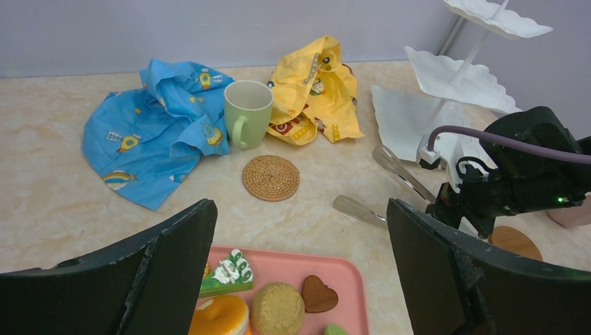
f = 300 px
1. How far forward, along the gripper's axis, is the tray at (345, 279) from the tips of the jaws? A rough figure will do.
7 cm
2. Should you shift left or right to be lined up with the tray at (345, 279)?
right
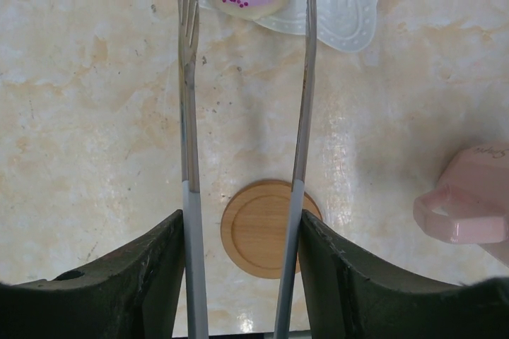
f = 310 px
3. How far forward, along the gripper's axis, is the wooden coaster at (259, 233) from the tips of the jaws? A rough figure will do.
5 cm
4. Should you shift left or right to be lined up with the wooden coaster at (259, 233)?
right
